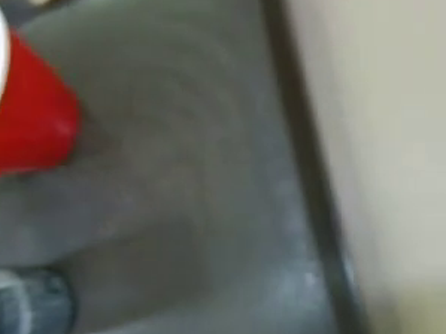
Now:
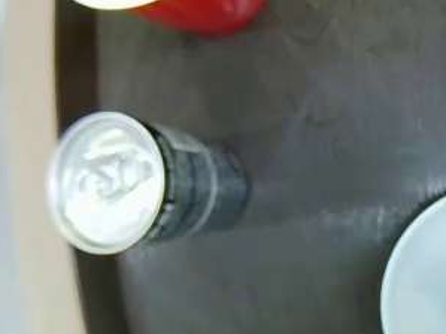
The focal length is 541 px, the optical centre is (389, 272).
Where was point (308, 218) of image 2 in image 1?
[125, 326]
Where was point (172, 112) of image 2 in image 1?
[12, 243]
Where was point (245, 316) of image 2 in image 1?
out of view
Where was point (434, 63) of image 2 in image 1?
[216, 170]
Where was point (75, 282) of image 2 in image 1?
out of view
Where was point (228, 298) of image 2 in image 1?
out of view
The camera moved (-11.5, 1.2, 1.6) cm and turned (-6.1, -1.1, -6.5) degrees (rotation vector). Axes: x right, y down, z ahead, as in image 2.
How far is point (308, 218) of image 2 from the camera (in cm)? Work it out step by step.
Match in image 1: (125, 326)
Lens distortion: too large to triangulate
Estimated depth ~ 30.0 cm
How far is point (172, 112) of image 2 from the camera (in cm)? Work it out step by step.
Match in image 1: (12, 243)
Lens distortion: too large to triangulate
Estimated depth ~ 28.1 cm
